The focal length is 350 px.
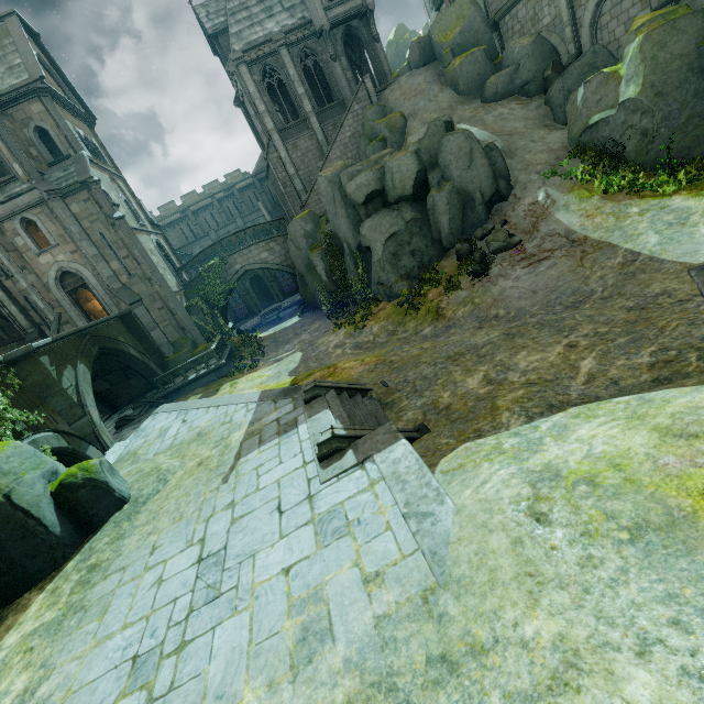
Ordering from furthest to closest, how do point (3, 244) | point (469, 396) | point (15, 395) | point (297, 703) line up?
point (3, 244), point (15, 395), point (469, 396), point (297, 703)

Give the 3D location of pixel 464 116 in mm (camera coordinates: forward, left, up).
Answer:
(20828, -6672, 13961)

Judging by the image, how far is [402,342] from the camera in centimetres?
1491

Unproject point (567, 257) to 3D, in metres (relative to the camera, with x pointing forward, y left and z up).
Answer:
(12.86, -7.86, 3.44)

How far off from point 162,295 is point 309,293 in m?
10.1

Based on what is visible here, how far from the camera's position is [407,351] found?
13.0 meters

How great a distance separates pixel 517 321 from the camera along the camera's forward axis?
11.5m

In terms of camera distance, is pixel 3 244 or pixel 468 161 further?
pixel 3 244

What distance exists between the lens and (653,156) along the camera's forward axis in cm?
1325

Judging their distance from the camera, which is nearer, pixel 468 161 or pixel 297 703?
pixel 297 703

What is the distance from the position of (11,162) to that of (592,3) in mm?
31336

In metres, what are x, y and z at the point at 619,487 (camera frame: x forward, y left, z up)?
(3.84, -2.92, -1.48)

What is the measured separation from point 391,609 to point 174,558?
4.70m

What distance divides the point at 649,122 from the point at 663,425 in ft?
48.2

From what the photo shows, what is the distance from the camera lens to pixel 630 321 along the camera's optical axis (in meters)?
8.48

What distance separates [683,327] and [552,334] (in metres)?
2.59

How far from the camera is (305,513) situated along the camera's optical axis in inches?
242

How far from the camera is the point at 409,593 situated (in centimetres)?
412

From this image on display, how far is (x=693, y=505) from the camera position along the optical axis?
3.33 meters

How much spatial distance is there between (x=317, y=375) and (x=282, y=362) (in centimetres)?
588

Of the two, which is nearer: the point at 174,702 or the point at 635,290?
the point at 174,702

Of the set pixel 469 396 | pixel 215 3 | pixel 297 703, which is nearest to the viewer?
pixel 297 703

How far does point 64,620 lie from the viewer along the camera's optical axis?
6453 millimetres
